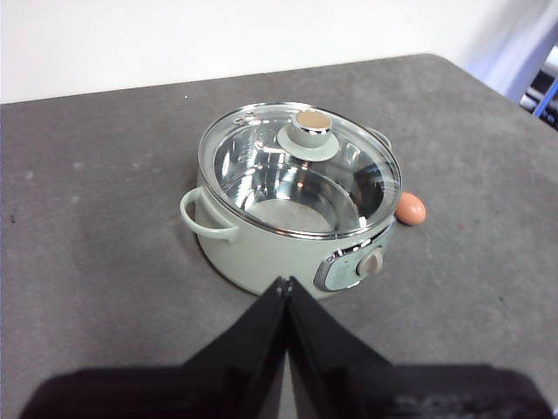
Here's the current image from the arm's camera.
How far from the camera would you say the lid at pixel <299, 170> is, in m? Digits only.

0.570

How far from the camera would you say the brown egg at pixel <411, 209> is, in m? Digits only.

0.601

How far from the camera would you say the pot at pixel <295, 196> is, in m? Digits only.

0.591

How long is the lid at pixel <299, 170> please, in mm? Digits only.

236

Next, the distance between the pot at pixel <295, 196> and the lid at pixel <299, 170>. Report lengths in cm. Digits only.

4.3

